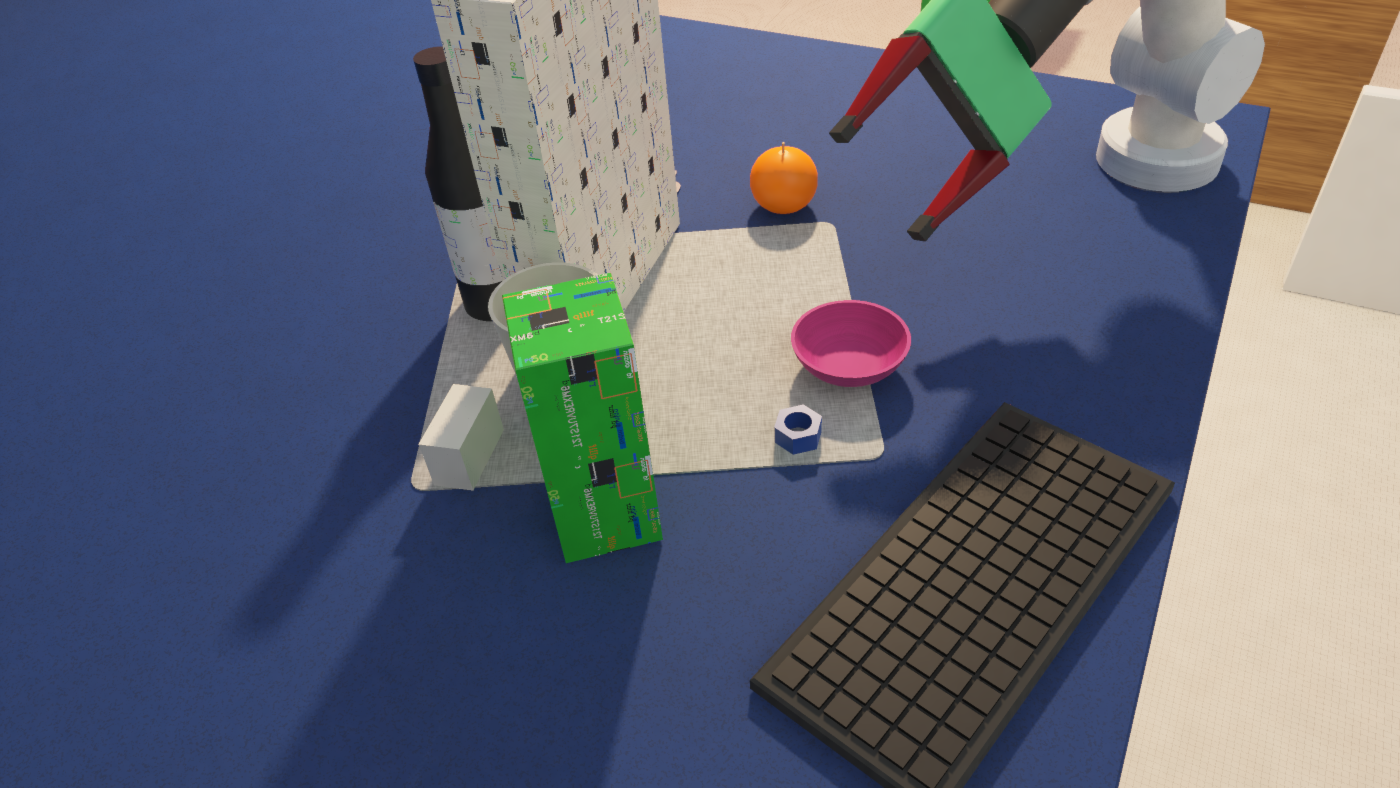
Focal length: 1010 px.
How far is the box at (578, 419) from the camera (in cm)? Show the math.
Real span ~ 6.8 cm
Edge pixels: (531, 429), (642, 406)
Apparent span = sqrt((642 - 531)**2 + (429 - 406)**2) = 113 px
Distance = focal length * real span / apparent span = 1010 * 6.8 / 113 = 60.8 cm
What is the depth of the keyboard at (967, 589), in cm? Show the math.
Real span ~ 12.9 cm
Edge pixels: (887, 530), (1055, 654)
Apparent span = sqrt((1055 - 887)**2 + (654 - 530)**2) = 209 px
Distance = focal length * real span / apparent span = 1010 * 12.9 / 209 = 62.3 cm
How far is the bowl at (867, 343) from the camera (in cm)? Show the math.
Real span ~ 9.3 cm
Edge pixels: (792, 343), (910, 343)
Apparent span = 910 - 792 = 118 px
Distance = focal length * real span / apparent span = 1010 * 9.3 / 118 = 79.6 cm
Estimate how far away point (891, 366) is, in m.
0.769
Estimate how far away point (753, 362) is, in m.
0.827
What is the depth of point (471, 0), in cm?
62.8
